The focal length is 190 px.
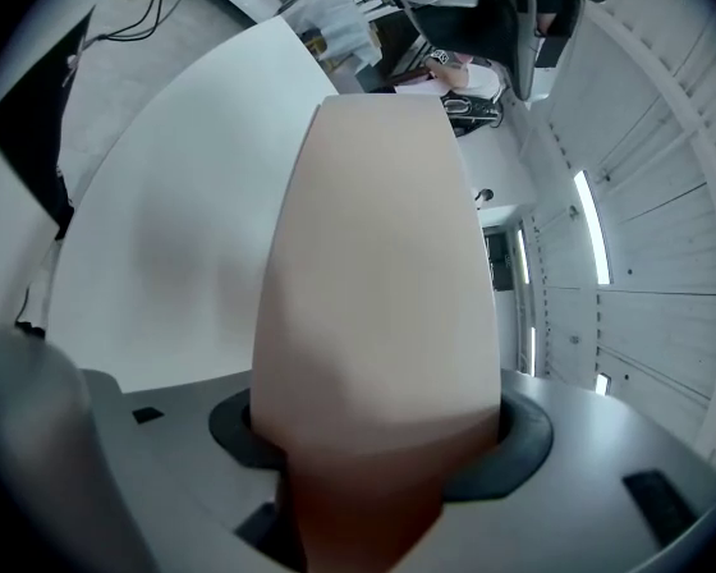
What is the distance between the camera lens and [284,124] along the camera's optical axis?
22.1 cm

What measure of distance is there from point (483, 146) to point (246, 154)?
4581 millimetres

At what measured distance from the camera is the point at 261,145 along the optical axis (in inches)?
7.71

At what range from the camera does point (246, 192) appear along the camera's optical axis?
0.190m

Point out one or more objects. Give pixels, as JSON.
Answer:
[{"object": "board", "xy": [379, 239]}]

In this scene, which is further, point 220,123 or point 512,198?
point 512,198

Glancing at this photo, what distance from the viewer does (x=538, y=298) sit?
3092 millimetres

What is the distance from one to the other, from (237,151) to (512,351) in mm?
5587

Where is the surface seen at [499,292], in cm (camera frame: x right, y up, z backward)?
(336.0, -20.6, -394.0)

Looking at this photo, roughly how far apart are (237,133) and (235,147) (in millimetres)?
20

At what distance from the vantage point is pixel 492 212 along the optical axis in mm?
3221

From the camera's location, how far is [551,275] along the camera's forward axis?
2667mm

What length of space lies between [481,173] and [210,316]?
4.418 m

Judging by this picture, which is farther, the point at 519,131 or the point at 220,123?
the point at 519,131

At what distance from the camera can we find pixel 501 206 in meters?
2.938

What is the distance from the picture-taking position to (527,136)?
6.381ft

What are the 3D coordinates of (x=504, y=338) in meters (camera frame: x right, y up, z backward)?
(3.492, -1.344, -3.894)

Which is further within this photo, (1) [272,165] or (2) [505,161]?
(2) [505,161]
